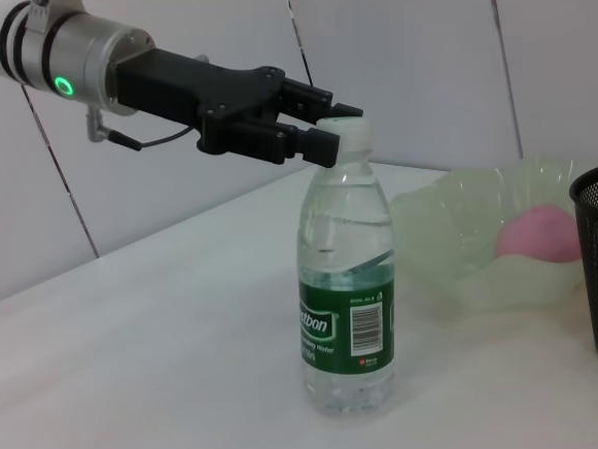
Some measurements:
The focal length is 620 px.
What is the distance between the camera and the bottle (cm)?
37.0
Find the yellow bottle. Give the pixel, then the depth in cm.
not found
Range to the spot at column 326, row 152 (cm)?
34.3
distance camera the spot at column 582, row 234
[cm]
35.8
